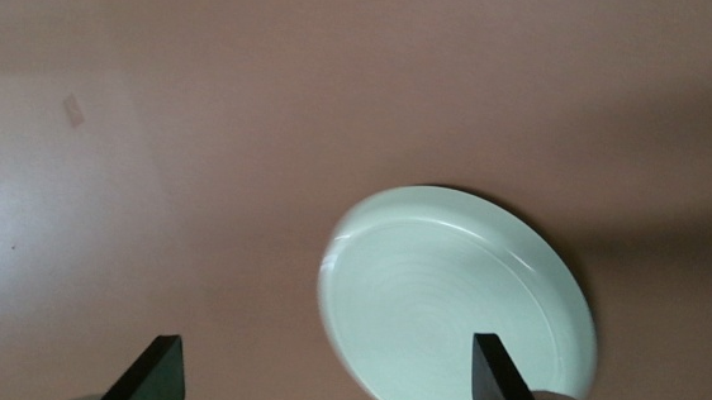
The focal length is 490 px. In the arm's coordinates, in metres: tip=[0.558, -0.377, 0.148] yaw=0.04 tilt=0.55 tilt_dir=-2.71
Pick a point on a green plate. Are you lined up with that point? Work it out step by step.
Green plate: pixel (456, 325)
Where the gripper would land: (461, 205)
Error right in the image ≈ 0.002 m
Error up in the image ≈ -0.077 m
Image right, in the arm's axes = (cos(yaw), sin(yaw)) = (cos(0.04), sin(0.04)) = (0.999, 0.040)
Image up, in the arm's axes = (-sin(yaw), cos(yaw)) = (-0.040, 0.999)
Move = error right * image right + error up * image up = 0.002 * (0.999, 0.040) + (-0.077) * (-0.040, 0.999) = (0.005, -0.077) m
Target = tip + move = (0.558, -0.377) + (0.005, -0.077) = (0.563, -0.454) m
Distance to move = sqrt(0.005^2 + (-0.077)^2) = 0.077 m
Lined up (within 0.02 m)? 0.077 >= 0.02, so no
